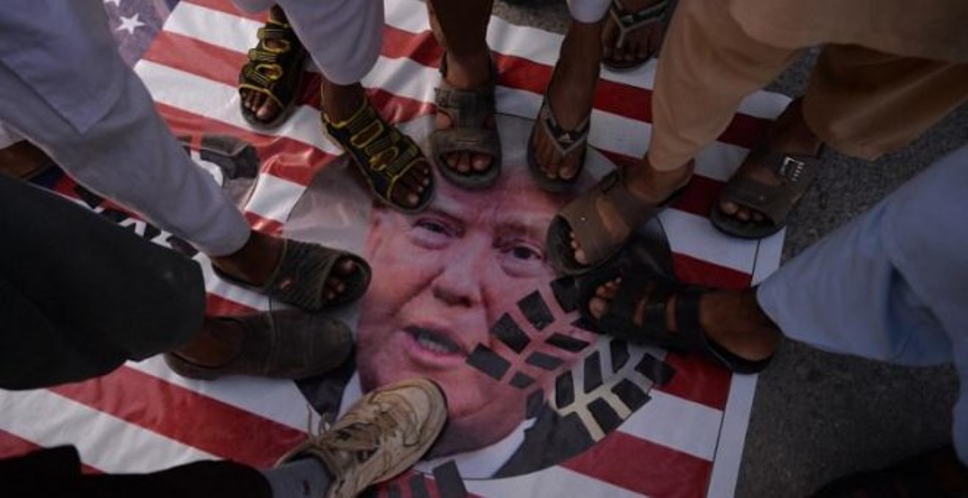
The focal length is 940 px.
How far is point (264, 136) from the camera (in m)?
1.42
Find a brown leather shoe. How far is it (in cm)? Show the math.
Pixel: (277, 347)
Edges: (169, 365), (351, 334)
Apparent size = sqrt((351 - 169)^2 + (365 - 334)^2) = 185 px
True size ≈ 24.3 cm
Distance from the camera = focal length * true size / apparent size = 940 * 24.3 / 185 = 123.5 cm
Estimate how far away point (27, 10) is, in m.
0.85
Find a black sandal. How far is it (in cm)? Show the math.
Pixel: (656, 315)
Edges: (583, 281), (766, 365)
Apparent size = sqrt((766 - 583)^2 + (365 - 281)^2) = 201 px
True size ≈ 26.7 cm
Distance from the camera = focal length * true size / apparent size = 940 * 26.7 / 201 = 124.9 cm
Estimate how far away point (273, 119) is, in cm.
141.3
